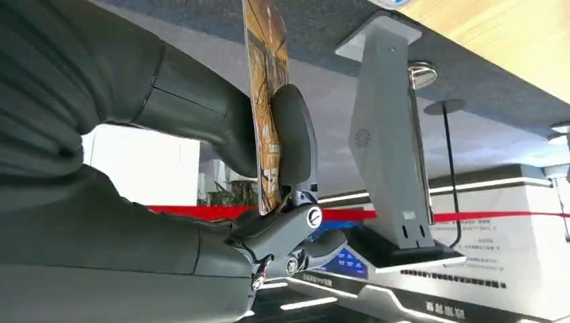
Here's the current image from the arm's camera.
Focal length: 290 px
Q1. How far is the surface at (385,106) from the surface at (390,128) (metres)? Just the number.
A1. 0.10

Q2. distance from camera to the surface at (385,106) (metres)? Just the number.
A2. 1.25

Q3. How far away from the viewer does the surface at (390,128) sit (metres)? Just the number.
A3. 1.24

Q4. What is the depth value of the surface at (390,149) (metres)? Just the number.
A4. 1.21

